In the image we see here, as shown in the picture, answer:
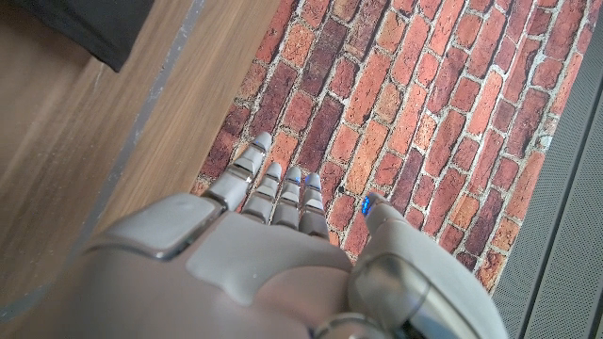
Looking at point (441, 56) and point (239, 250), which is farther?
point (441, 56)

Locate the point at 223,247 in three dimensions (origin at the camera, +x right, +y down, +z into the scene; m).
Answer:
(-0.024, 0.020, 0.063)

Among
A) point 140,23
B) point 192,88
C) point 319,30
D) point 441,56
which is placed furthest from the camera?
point 441,56

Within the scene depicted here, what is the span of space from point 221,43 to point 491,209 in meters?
0.771

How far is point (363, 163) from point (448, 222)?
1.019ft

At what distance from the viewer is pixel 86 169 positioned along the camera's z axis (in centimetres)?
18.1

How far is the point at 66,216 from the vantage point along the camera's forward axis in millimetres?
182

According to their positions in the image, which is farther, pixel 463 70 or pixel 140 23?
pixel 463 70

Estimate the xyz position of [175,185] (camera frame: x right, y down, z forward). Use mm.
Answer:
(-228, 13, 370)

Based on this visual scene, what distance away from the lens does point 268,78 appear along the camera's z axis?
0.505 meters

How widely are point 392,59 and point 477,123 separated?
0.302 meters

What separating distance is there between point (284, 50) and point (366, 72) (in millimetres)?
216

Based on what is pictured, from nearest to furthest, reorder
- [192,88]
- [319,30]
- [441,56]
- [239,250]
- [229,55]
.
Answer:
[239,250] < [192,88] < [229,55] < [319,30] < [441,56]

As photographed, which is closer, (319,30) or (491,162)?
(319,30)

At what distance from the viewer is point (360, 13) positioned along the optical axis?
53.2 centimetres

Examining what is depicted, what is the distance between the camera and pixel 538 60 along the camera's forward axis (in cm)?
60.9

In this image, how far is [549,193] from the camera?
104.0 cm

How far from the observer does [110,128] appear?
0.188 meters

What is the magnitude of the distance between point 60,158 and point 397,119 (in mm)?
600

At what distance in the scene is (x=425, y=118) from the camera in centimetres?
57.9

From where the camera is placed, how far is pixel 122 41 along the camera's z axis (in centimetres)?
13.1

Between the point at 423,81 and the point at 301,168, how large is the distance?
0.401 meters

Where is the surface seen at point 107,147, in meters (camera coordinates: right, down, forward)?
(-0.182, -0.025, 0.193)
